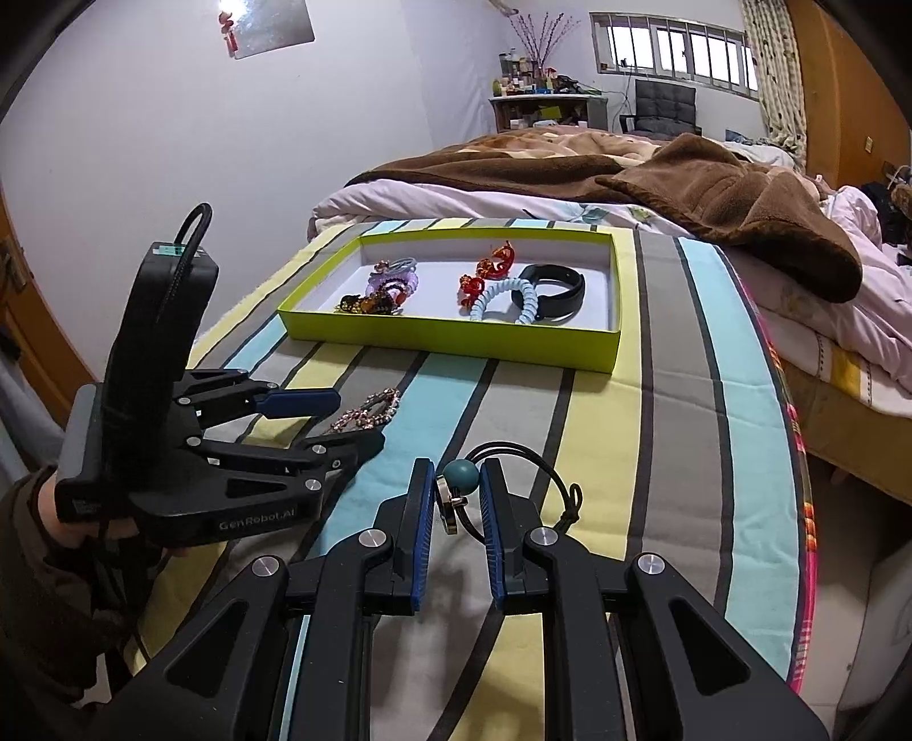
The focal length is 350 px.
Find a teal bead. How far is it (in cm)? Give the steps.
Pixel: (460, 474)
Edge pixels: (454, 460), (470, 493)
Size in the image = √((470 - 454)² + (493 - 460)²) = 37 px
Actual size ≈ 1.3 cm
Depth = focal length · actual size / size in the image = 350 · 1.3 / 37 = 12.3 cm
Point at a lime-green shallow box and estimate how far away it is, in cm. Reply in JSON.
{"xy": [432, 322], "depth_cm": 22.9}
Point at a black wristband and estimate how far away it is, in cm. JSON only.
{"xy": [562, 304], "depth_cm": 24.3}
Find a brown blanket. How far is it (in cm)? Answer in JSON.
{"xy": [729, 202], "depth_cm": 38.1}
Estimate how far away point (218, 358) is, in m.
0.310
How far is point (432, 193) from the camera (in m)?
0.643
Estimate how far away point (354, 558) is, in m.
0.069
